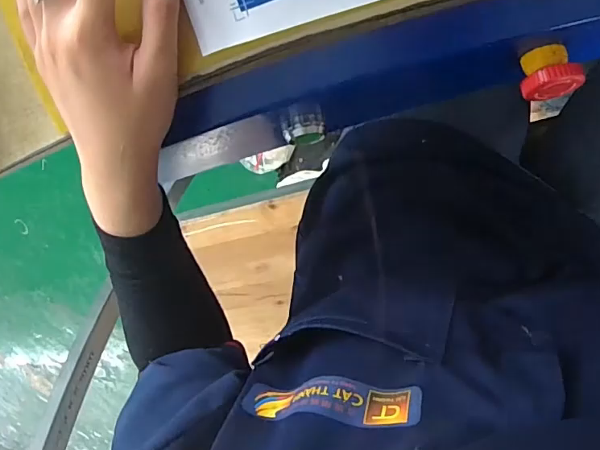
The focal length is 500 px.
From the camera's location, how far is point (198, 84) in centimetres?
25.6

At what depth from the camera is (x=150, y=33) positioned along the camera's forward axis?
0.693ft

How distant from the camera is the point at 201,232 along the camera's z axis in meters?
0.675

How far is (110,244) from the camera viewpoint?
0.970 feet

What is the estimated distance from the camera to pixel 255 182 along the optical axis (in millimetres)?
1560

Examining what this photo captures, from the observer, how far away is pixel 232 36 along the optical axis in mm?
222

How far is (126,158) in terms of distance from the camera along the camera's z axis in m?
0.245

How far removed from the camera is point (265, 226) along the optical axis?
0.651m
